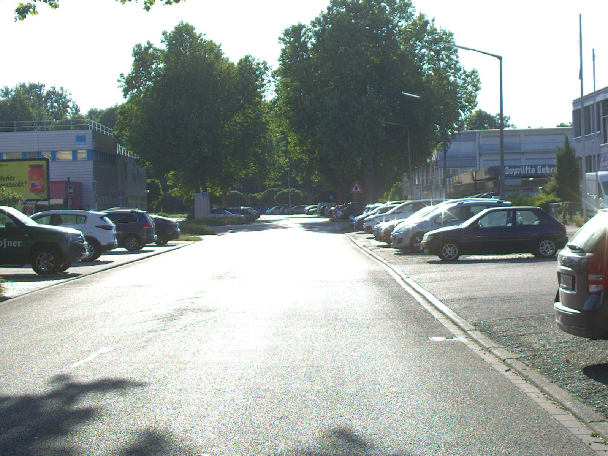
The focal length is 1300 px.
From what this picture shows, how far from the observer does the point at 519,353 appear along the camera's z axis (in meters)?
14.3

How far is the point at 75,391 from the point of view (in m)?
11.3

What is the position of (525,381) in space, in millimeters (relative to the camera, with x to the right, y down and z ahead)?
(2044, 1408, 12001)

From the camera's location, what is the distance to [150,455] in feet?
27.0

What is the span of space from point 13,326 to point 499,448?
11.9 meters

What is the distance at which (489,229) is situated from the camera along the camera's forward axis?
3288 cm

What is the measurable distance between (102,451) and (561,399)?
4.09 meters

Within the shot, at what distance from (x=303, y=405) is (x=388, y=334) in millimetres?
6426

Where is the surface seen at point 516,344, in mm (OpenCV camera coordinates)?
(2477, 1342, 15142)

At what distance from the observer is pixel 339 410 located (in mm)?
10183

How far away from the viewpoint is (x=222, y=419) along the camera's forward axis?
31.8 feet

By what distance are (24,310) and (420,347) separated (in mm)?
8951

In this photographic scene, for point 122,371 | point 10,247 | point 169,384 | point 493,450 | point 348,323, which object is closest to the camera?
point 493,450

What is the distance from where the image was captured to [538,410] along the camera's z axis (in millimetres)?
10257

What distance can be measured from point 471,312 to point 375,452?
11.1 m

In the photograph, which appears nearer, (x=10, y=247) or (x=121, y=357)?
(x=121, y=357)

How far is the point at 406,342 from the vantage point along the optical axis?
15932mm

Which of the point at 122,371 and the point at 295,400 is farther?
the point at 122,371

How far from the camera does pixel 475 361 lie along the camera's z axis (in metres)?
13.7

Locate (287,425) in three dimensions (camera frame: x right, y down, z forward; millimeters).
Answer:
(-121, 1425, 9479)

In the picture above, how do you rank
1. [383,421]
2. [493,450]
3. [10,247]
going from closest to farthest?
1. [493,450]
2. [383,421]
3. [10,247]

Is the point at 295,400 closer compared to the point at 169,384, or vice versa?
the point at 295,400

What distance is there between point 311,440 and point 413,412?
1.42m
